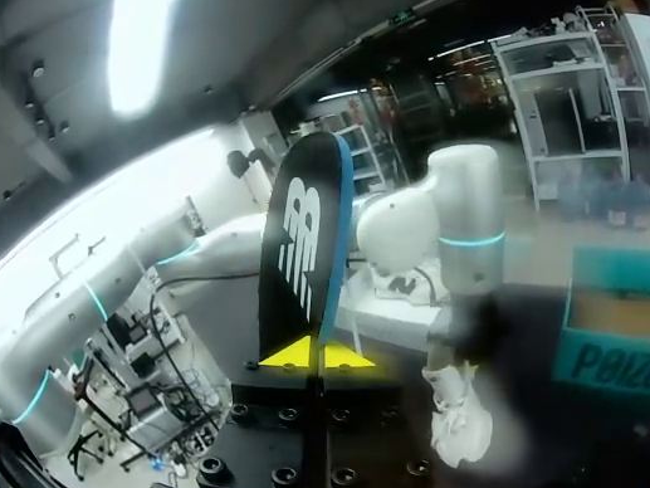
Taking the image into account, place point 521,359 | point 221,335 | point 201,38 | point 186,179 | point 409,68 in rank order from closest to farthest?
point 521,359
point 221,335
point 201,38
point 409,68
point 186,179

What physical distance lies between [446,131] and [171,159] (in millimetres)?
4565

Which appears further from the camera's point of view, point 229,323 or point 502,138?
point 502,138

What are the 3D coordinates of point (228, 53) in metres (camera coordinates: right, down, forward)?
(-1.387, -2.741, 2.917)

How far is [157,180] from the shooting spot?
3.676 m

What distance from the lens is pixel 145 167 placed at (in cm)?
352.0

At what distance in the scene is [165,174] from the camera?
148.00 inches

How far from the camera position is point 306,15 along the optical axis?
2486 millimetres

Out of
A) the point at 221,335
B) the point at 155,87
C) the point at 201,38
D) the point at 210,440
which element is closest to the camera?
the point at 221,335

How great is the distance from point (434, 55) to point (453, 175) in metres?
4.168

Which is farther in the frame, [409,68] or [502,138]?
[409,68]

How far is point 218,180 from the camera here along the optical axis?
14.278ft

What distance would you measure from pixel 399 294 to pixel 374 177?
3.426 m

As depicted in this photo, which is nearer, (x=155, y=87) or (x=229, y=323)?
(x=229, y=323)

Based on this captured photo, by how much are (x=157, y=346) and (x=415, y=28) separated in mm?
5236

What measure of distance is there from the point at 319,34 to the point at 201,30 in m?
1.627

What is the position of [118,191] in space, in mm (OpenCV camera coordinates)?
(-3294, -820, 3248)

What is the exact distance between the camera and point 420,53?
3125mm

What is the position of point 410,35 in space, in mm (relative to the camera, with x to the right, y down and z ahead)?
(1218, -2910, 2738)

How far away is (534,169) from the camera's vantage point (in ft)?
6.748

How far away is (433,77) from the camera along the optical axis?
10.678ft

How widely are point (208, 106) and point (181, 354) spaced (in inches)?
163.97

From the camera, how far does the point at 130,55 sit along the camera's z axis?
1.600 metres
